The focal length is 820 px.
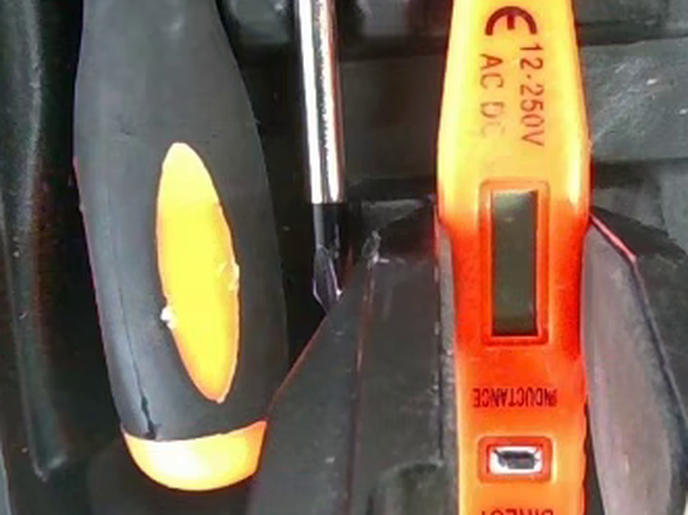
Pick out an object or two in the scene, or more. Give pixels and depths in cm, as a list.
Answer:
- tester (508, 212): 8.7 cm
- screwdriver (165, 231): 9.5 cm

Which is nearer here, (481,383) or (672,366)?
(672,366)

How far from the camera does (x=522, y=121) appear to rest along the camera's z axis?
8.5 cm

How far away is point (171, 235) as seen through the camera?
0.10 meters

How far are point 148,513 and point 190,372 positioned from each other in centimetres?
2.7

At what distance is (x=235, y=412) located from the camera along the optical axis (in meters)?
0.10

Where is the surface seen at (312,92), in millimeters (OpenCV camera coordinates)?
(-4, -20, 98)

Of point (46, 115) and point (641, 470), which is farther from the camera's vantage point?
point (46, 115)

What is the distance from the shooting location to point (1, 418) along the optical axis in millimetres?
99

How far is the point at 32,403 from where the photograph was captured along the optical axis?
104 millimetres

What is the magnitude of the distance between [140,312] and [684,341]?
0.06 m

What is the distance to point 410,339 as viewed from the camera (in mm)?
71

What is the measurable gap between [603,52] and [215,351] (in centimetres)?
6.3

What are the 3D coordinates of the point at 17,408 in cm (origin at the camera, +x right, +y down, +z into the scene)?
(-3.7, 1.7, 10.2)

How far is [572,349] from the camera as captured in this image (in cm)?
9.0

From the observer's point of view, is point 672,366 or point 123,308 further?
point 123,308

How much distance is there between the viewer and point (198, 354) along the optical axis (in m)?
0.10
